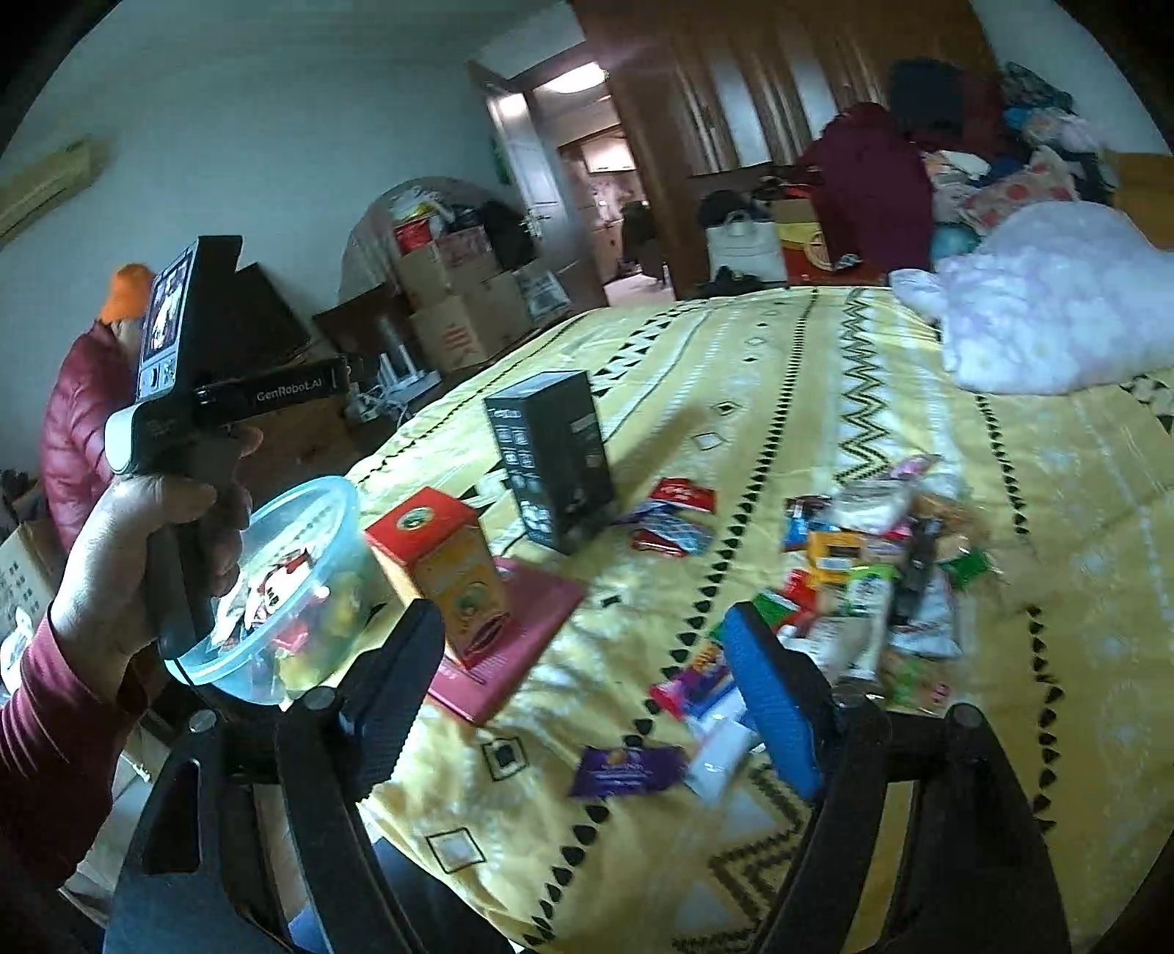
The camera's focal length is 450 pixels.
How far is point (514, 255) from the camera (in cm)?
211.3
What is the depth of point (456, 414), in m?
0.974
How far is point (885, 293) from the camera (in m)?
0.890
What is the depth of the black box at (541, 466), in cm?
50.7
